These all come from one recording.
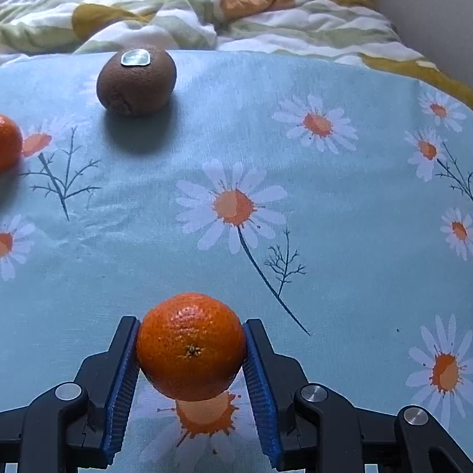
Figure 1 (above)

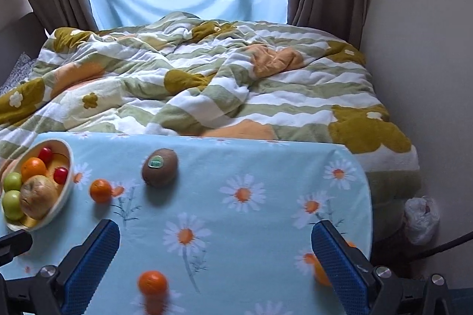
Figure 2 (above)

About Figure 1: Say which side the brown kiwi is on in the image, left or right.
left
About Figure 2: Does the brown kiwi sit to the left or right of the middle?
left
